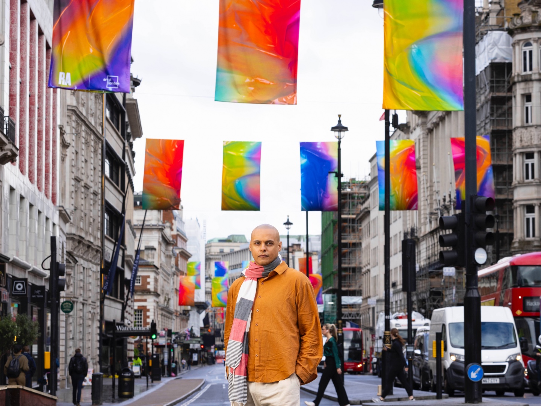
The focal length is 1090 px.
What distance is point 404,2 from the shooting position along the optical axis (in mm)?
18849

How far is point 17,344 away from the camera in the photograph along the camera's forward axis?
25054mm

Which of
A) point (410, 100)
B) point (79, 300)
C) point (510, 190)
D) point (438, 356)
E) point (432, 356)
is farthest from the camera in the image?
point (510, 190)

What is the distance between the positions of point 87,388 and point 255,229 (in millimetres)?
45182

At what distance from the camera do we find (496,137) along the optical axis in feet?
226

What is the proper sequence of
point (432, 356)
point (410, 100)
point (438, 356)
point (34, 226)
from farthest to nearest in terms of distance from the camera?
point (34, 226)
point (432, 356)
point (438, 356)
point (410, 100)

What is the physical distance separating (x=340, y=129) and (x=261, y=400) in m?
29.7

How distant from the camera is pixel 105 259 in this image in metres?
68.3

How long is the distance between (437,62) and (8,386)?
8957 mm

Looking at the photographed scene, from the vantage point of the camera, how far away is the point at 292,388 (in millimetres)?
7276

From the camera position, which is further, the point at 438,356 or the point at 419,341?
the point at 419,341

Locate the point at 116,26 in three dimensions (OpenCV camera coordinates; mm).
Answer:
(-2691, -3085, 19064)

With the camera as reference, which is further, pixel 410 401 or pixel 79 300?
pixel 79 300

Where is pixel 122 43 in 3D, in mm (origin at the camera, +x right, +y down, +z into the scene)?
(-2584, -2788, 19094)

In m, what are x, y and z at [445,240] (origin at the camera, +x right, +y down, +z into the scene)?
(2.62, 0.55, 16.28)

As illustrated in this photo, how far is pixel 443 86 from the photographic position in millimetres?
18872

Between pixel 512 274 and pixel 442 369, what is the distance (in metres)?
7.18

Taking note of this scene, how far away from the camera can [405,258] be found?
2492 centimetres

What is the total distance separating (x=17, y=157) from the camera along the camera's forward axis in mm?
34753

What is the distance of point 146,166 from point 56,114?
55.2ft

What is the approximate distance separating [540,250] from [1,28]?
38.3 m

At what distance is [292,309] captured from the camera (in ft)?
24.3

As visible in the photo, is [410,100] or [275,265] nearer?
[275,265]
